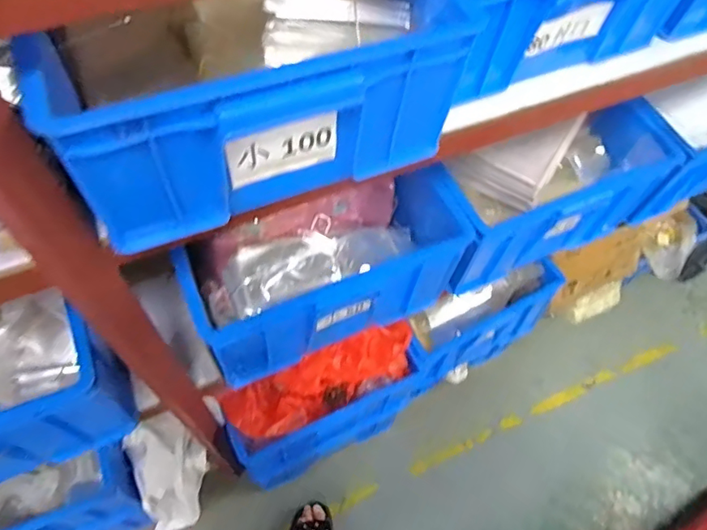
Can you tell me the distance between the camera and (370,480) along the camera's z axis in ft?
4.60

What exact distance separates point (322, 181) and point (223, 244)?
0.34m

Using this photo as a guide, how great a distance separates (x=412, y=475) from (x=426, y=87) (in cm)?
118.4

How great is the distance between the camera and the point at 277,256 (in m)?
0.78

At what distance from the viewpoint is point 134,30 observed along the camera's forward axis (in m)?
0.49

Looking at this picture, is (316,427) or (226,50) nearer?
(226,50)

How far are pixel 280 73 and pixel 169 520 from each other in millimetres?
1297

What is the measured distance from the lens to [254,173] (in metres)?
0.45

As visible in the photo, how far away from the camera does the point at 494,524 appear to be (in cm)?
137.2

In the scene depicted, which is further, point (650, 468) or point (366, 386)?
point (650, 468)

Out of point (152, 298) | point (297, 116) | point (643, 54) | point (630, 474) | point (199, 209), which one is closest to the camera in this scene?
point (297, 116)

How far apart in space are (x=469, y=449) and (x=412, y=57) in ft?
4.07

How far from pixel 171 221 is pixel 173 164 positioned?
0.07m

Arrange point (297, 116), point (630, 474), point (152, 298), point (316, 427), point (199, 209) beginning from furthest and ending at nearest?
point (630, 474)
point (316, 427)
point (152, 298)
point (199, 209)
point (297, 116)

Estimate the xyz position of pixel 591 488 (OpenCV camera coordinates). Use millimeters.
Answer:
(631, 590, 1420)

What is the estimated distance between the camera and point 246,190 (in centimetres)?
47.0

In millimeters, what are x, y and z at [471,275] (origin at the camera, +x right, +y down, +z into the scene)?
(204, 18, 912)

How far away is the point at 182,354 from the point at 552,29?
2.420ft

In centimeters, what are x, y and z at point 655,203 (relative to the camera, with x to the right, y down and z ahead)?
(59.0, -12.1, 102.0)

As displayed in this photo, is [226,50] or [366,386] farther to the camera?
[366,386]

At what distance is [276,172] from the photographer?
1.535 ft

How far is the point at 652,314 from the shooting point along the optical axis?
1532mm

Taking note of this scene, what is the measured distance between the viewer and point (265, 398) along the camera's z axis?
3.584 ft
